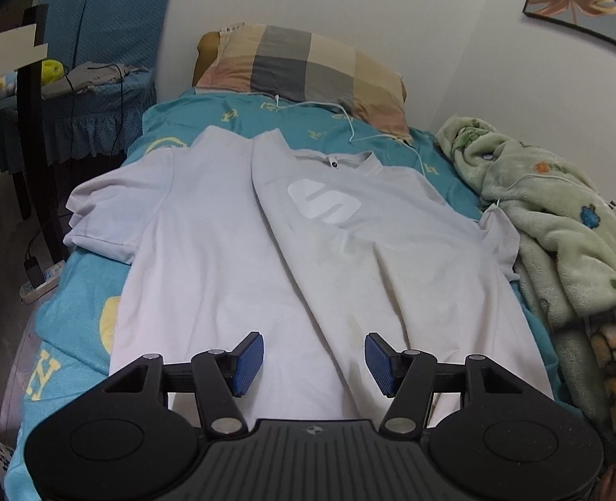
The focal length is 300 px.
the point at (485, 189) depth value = 0.621 m
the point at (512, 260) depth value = 0.445 m
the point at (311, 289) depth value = 0.243 m
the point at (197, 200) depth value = 0.311 m
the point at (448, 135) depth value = 0.846 m
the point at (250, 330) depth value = 0.206 m
